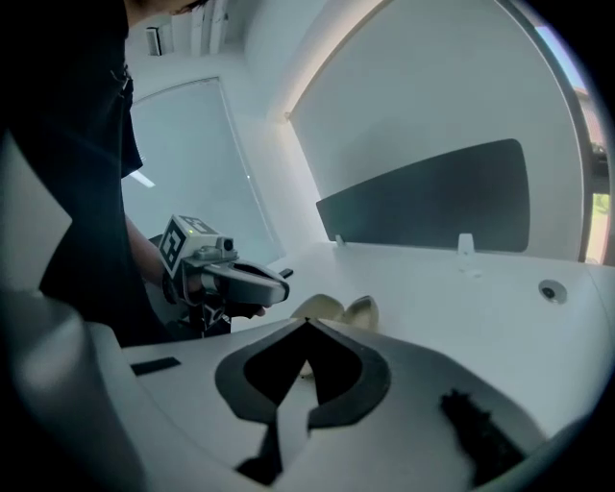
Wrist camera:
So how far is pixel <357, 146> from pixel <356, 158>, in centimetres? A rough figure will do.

5

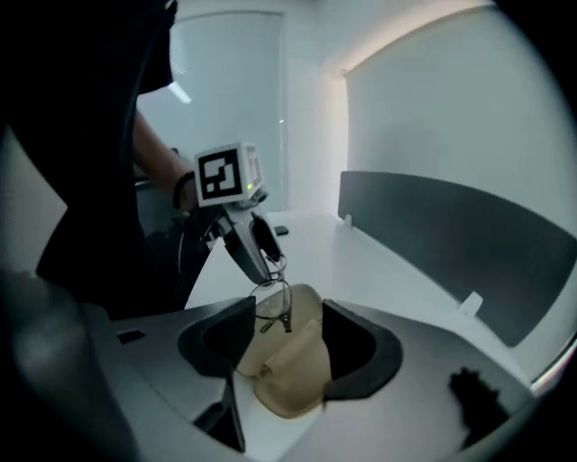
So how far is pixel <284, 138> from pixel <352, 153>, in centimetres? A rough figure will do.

42

